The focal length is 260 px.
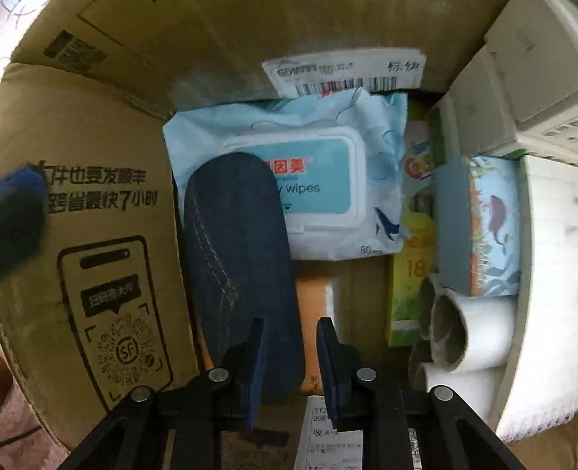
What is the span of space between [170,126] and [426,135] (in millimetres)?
178

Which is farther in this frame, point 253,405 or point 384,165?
point 384,165

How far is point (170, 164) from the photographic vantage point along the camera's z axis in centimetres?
17.5

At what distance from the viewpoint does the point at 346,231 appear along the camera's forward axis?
152 mm

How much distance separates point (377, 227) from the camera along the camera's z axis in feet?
0.486

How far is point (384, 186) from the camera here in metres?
0.144

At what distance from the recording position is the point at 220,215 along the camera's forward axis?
0.147 meters

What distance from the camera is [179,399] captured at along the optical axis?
6.1 centimetres

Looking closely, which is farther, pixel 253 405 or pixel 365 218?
pixel 365 218

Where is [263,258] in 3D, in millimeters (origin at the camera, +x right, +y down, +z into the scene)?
(-14, 13, 146)

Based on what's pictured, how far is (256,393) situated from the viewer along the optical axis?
68mm

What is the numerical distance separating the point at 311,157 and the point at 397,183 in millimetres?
54

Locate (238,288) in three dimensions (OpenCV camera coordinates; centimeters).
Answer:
(-3.0, 3.1, 14.9)

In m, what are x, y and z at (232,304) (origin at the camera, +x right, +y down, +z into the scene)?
(-0.034, 0.042, 0.151)

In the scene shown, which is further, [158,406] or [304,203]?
[304,203]

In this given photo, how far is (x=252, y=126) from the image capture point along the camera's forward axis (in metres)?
0.158

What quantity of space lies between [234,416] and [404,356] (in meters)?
0.159

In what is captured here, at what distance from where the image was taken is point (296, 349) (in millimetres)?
151

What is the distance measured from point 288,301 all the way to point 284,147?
0.305 ft

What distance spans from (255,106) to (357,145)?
0.072m

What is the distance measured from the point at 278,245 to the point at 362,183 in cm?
6.1
